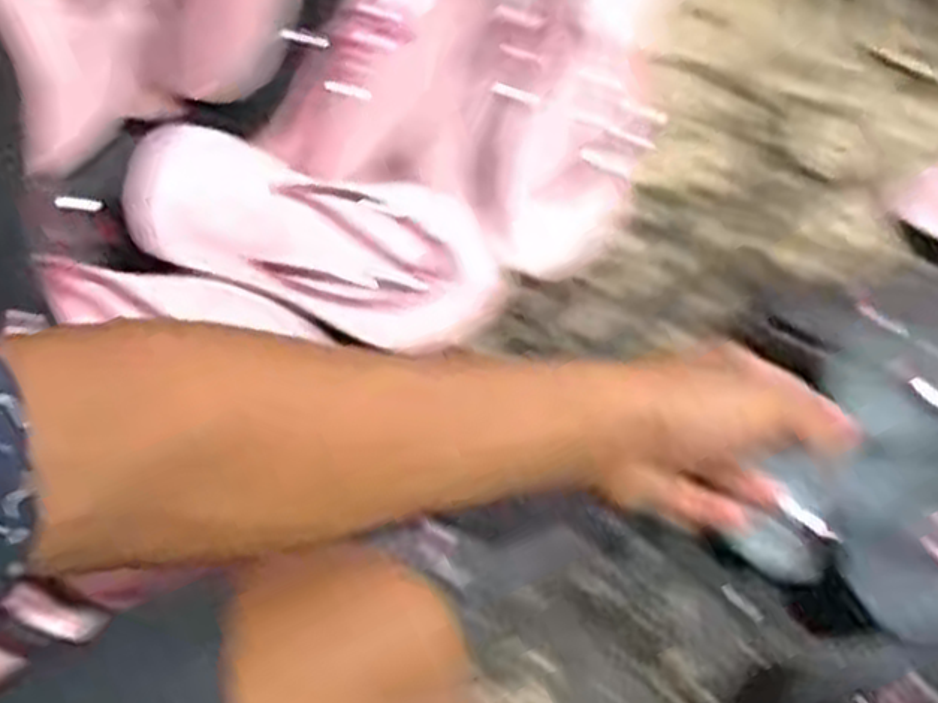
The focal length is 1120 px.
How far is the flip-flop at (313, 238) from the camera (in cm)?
61.9
